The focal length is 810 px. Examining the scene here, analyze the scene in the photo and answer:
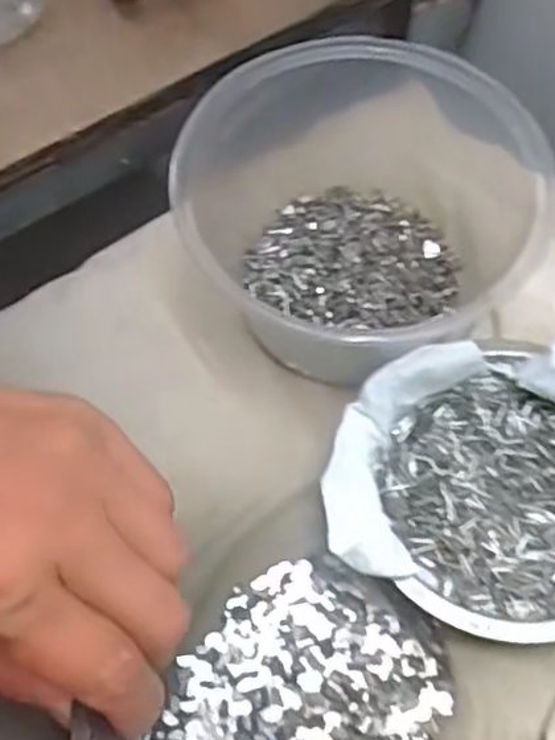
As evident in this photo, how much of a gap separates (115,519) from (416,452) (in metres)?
0.16

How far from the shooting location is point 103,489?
212mm

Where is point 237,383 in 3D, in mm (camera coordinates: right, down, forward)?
(-18, 7, 357)

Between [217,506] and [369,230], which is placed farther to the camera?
[369,230]

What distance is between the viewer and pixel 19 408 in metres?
0.22

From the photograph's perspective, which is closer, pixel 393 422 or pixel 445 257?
pixel 393 422

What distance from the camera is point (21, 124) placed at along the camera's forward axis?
0.38 m

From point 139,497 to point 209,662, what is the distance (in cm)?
10.3

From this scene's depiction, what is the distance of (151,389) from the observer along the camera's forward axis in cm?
35.5

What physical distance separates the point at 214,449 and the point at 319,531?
0.189 ft

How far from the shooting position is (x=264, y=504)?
0.32m

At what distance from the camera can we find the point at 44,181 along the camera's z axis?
1.336ft

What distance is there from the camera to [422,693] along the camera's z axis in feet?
0.94

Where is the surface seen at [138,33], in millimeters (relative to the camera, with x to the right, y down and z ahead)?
(-68, -164, 414)

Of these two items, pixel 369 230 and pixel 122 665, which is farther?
pixel 369 230

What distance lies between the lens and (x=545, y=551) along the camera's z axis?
12.10 inches

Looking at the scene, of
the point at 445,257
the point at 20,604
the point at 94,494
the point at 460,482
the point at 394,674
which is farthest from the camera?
the point at 445,257

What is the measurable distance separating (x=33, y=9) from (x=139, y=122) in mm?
76

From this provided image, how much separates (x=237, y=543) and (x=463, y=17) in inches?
13.36

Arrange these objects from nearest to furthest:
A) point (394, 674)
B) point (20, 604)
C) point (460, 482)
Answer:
point (20, 604) < point (394, 674) < point (460, 482)

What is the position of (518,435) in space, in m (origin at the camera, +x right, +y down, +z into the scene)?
(0.101, 0.028, 0.335)

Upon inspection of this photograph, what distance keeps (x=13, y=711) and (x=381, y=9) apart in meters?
0.38

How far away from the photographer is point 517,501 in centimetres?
32.1
